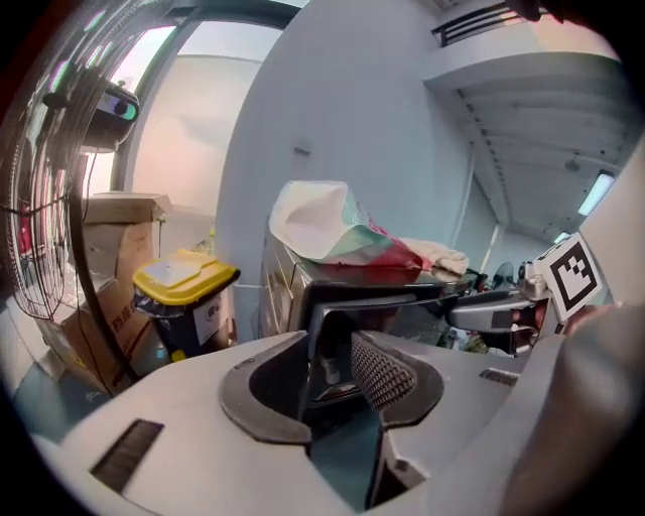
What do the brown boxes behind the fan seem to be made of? They seem to be made of cardboard.
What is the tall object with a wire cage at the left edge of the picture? It looks like an electric fan.
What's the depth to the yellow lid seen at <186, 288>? 433 mm.
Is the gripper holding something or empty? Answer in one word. Empty
